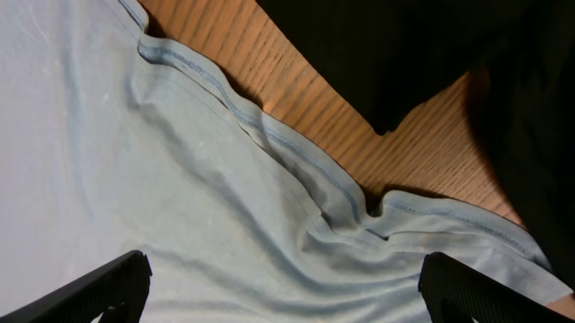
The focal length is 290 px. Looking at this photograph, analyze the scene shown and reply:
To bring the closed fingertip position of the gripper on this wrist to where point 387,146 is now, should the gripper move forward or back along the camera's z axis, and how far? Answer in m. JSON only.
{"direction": "forward", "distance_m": 0.104}

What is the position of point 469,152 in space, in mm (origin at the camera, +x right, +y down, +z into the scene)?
(121, -5, 189)

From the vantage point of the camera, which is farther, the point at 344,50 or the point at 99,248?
the point at 99,248

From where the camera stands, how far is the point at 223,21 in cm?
19.5

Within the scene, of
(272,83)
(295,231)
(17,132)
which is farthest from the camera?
(17,132)

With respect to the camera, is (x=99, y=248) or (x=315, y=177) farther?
(x=99, y=248)

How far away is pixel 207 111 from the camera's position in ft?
0.708

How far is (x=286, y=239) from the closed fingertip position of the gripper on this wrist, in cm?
14.3

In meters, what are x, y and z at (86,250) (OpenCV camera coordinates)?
(-0.196, 0.090, 0.286)

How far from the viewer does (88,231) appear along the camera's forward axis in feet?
0.910

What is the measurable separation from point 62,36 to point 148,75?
0.078 metres

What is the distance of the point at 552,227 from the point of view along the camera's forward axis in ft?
0.604

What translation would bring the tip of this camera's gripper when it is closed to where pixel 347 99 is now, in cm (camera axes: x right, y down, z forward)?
(4.1, -7.5, 9.8)

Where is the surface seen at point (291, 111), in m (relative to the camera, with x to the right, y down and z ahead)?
(0.005, -0.034, 0.204)

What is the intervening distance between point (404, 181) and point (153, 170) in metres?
0.197

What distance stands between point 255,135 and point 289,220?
7.3 centimetres

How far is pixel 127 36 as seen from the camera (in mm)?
209

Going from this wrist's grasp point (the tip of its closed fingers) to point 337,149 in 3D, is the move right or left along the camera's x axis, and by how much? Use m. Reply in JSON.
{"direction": "right", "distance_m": 0.037}

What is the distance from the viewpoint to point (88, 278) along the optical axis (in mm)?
71

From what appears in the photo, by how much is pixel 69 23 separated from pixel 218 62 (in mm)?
120

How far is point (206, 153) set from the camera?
8.92 inches

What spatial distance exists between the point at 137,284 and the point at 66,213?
0.251m

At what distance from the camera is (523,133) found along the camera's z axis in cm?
16.0

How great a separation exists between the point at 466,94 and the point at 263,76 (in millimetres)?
130

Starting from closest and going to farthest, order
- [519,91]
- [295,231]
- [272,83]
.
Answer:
[519,91] → [272,83] → [295,231]

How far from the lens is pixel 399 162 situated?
7.89 inches
